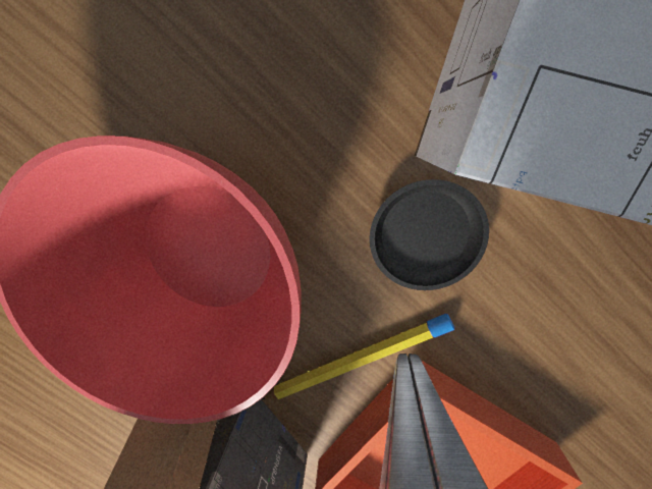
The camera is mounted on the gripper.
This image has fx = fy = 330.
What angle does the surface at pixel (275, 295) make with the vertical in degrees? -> 29
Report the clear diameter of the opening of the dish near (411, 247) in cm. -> 5
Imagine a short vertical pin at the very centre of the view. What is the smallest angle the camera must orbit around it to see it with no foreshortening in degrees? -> 70
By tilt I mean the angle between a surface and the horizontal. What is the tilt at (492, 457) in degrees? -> 0
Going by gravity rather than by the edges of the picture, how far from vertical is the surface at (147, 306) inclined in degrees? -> 31
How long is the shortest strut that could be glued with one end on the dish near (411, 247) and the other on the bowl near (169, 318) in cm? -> 4
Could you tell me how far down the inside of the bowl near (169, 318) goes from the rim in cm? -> 6
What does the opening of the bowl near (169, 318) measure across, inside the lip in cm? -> 12
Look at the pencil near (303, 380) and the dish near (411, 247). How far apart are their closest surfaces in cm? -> 2
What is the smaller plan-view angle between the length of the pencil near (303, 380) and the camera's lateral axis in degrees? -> 30
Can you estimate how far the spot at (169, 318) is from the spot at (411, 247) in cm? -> 14
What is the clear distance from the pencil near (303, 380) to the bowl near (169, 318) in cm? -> 5
